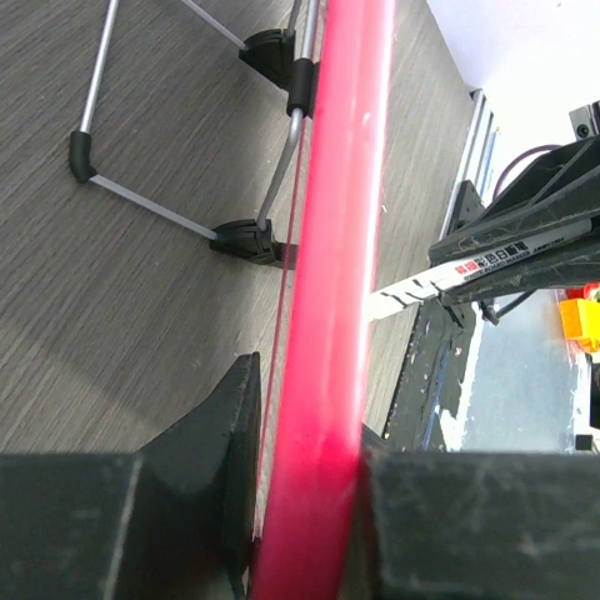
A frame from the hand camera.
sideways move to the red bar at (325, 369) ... Right by 0.8 centimeters
